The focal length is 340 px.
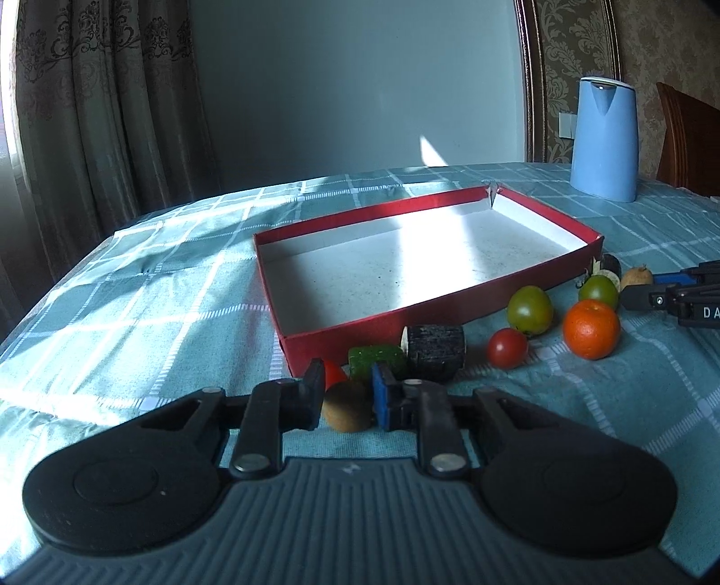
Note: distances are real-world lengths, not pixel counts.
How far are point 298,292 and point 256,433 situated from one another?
226mm

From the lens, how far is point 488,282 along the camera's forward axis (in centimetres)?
21.8

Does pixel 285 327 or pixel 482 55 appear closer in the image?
pixel 285 327

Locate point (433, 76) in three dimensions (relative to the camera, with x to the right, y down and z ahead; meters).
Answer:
(0.293, -0.736, 0.991)

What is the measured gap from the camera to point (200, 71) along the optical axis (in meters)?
1.082

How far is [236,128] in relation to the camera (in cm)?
120.2

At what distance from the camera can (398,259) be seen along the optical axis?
327mm

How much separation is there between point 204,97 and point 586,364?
148.5 cm

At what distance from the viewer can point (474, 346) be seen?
21.5cm

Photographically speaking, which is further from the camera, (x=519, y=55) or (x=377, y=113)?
(x=377, y=113)

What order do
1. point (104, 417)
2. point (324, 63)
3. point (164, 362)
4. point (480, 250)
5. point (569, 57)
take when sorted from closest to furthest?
point (104, 417)
point (164, 362)
point (480, 250)
point (569, 57)
point (324, 63)

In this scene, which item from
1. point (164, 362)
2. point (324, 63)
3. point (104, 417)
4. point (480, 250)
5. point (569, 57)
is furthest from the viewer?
point (324, 63)

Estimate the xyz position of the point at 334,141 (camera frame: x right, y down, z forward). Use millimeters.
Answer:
(-61, -540, 1186)

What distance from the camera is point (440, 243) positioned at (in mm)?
354

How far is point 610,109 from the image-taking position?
399 mm

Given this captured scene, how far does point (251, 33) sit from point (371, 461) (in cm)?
143.1

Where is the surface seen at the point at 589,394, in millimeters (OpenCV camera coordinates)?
(140, 64, 152)

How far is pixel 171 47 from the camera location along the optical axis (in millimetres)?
920

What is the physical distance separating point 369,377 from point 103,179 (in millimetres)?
948

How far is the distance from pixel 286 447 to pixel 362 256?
22.2 cm

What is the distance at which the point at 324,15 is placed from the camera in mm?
935

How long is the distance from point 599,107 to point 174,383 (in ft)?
2.373
